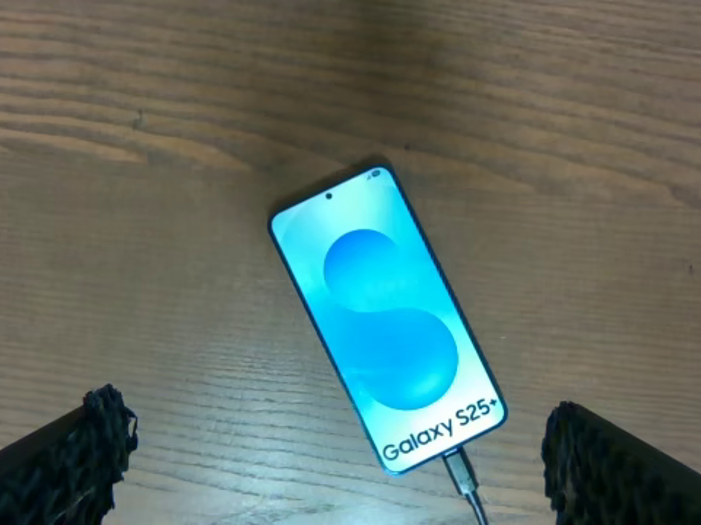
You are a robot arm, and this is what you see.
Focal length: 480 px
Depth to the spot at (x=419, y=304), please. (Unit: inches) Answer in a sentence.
From the viewpoint of this photo, the spot at (x=419, y=304) is 10.2 inches away.
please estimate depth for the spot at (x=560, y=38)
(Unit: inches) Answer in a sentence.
The camera sees the spot at (x=560, y=38) at a depth of 11.0 inches.
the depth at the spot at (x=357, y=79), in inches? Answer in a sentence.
Relative to the camera, the spot at (x=357, y=79) sits at a depth of 10.7 inches.
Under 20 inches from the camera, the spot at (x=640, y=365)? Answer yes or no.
Yes.
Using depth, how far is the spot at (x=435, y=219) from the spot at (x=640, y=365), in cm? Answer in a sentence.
The real-world distance between the spot at (x=435, y=219) and the spot at (x=640, y=365) is approximately 14.3 centimeters.
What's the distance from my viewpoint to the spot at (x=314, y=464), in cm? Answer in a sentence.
The camera sees the spot at (x=314, y=464) at a depth of 26.1 centimeters.
